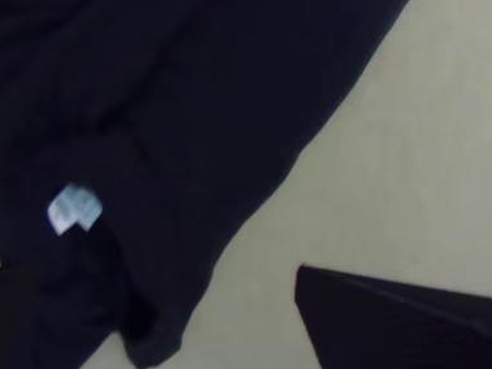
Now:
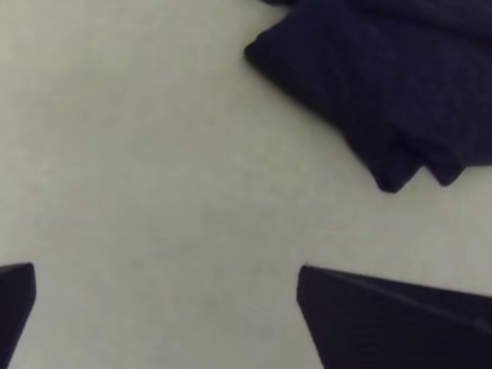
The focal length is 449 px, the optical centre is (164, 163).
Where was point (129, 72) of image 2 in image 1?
out of view
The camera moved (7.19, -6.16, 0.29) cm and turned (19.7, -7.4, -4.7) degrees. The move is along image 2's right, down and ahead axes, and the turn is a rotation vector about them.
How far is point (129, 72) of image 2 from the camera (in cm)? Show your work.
Same point in image 1: out of view, so can't triangulate
Estimated depth ~ 29.1 cm
